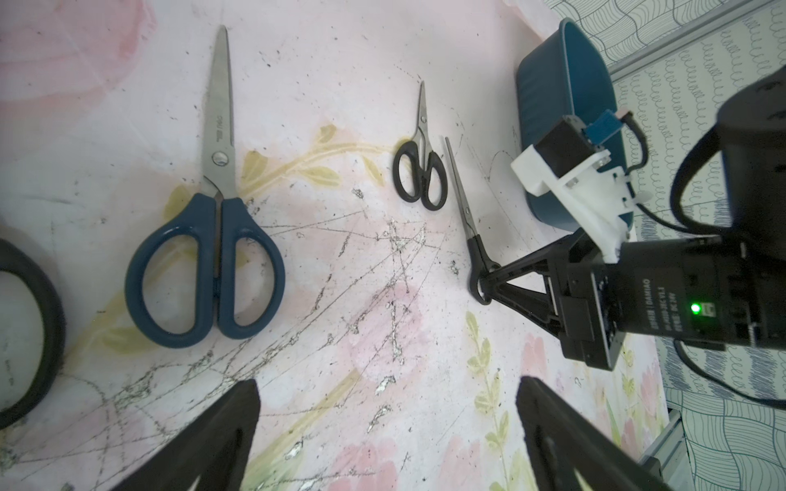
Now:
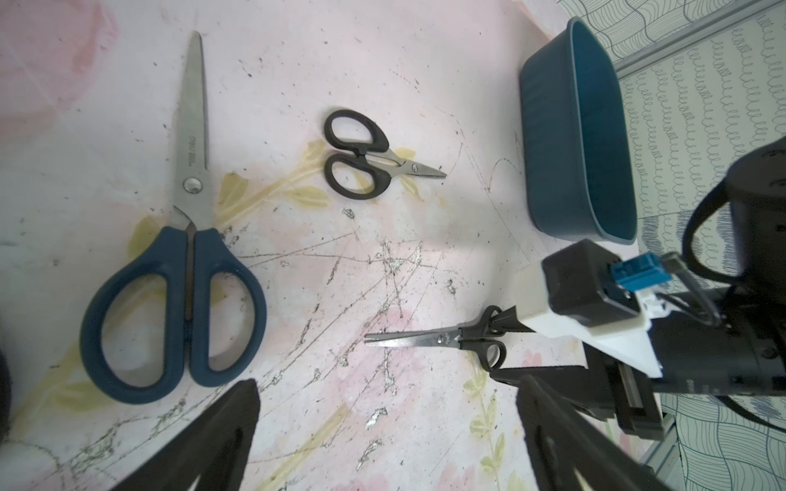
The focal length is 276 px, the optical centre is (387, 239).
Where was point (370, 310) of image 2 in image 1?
[378, 283]
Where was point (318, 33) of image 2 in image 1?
[329, 30]
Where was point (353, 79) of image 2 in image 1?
[361, 72]
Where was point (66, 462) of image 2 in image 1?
[111, 398]
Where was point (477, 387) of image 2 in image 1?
[481, 364]
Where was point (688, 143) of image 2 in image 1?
[683, 140]
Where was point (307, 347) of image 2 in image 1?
[321, 313]
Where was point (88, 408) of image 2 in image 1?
[130, 351]
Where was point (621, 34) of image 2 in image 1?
[614, 38]
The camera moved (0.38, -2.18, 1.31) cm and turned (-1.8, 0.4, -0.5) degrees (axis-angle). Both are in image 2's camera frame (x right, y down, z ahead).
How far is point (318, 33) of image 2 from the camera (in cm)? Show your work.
Match in image 1: (329, 30)
Lens distortion: small, but non-square pixels can throw off triangulation
Depth by eye ~ 19.3 cm
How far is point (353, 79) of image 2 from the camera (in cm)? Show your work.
Match in image 1: (361, 72)
Lens distortion: small, but non-square pixels can throw off triangulation
Depth by eye ~ 20.5 cm
